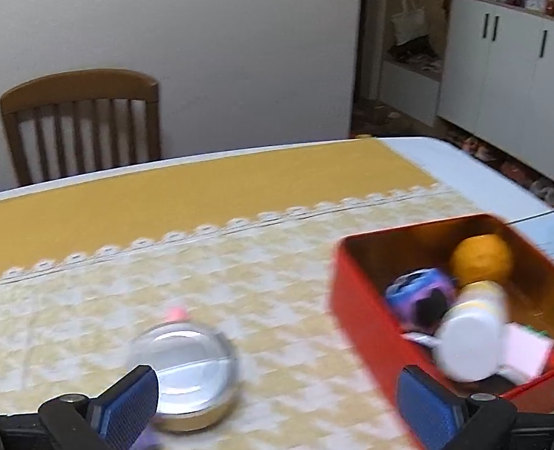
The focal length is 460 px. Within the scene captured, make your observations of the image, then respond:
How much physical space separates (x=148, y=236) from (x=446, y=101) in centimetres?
259.5

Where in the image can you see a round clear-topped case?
[189, 375]

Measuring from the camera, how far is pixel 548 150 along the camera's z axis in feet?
6.60

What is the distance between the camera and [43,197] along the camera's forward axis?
0.54 meters

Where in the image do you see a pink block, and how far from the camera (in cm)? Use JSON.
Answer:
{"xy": [528, 351], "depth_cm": 30.8}

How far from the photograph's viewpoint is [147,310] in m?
0.38

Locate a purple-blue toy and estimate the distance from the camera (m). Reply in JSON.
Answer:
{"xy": [421, 299], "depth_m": 0.319}

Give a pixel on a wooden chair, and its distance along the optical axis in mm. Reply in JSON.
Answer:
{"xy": [82, 125], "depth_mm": 1138}

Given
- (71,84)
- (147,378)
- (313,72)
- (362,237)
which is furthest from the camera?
(313,72)

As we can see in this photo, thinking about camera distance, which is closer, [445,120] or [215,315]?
[215,315]

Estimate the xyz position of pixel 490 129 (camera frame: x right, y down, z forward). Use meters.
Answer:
(1.203, -0.561, 2.361)

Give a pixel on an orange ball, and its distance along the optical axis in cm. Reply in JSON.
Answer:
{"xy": [482, 257], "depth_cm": 37.1}

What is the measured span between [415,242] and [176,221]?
25.6cm

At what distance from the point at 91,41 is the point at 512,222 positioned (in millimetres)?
1075

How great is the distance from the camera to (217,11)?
46.42 inches

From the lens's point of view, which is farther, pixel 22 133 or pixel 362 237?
pixel 22 133

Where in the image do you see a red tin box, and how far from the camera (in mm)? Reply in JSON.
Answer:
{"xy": [372, 339], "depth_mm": 309}

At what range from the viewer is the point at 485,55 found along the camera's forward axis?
2.25 metres

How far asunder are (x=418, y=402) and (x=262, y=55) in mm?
1314

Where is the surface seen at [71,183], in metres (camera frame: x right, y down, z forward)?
(-0.276, -0.060, 0.569)

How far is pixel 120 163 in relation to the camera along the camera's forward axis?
116.4 cm

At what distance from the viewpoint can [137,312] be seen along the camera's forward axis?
0.37 meters

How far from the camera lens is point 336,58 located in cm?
141.0
